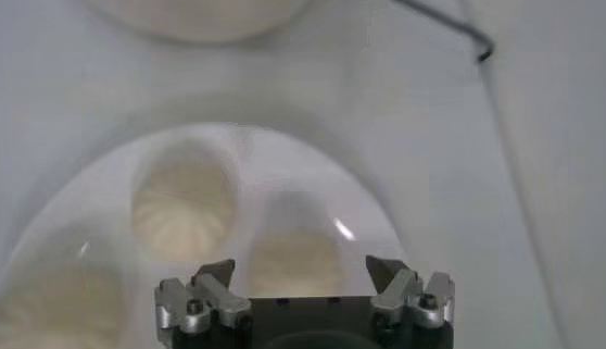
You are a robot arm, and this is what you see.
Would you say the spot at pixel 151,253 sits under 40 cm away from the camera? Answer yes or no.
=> yes
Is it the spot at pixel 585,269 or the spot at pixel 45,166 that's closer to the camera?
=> the spot at pixel 45,166
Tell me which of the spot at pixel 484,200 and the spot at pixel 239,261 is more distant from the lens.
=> the spot at pixel 484,200
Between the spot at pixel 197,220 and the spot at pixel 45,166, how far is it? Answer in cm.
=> approx. 14.3 cm
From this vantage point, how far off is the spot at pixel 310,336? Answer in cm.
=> approx. 13.1 cm
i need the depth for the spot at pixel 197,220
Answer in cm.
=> approx. 26.6 cm
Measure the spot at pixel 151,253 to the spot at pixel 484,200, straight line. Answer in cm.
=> approx. 33.6 cm
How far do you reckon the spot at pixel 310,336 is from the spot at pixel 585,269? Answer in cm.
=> approx. 40.8 cm
